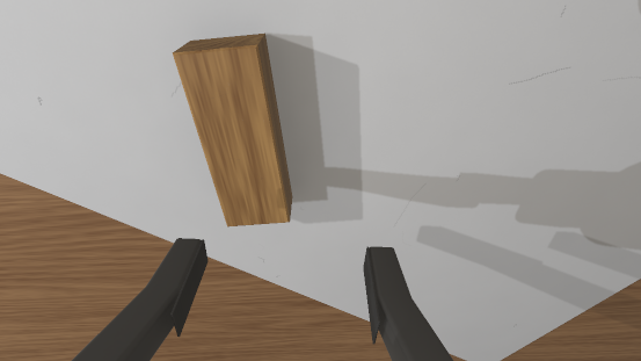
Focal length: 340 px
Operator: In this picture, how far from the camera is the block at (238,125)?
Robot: Maybe 14.0 centimeters.
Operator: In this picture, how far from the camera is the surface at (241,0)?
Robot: Maybe 13.5 centimeters.
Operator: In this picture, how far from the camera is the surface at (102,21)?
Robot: Maybe 13.9 centimeters.
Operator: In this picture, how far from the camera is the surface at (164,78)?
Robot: Maybe 15.2 centimeters.
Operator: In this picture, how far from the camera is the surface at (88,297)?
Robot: Maybe 24.1 centimeters.
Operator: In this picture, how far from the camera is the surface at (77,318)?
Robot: Maybe 25.5 centimeters.
